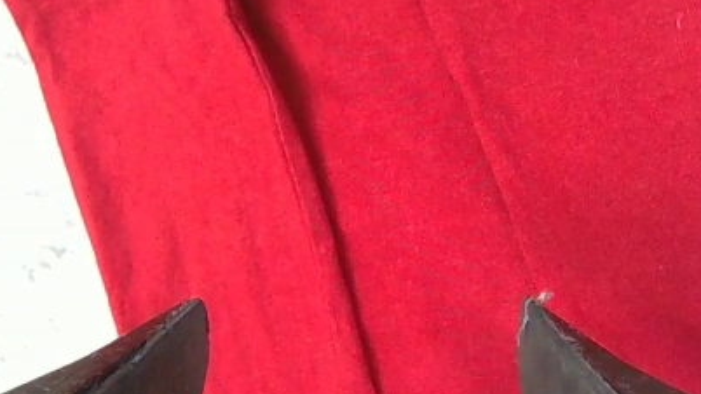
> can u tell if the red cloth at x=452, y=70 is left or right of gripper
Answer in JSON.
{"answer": "right"}
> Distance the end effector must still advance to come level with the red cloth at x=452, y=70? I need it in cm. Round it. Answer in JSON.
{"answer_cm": 11}
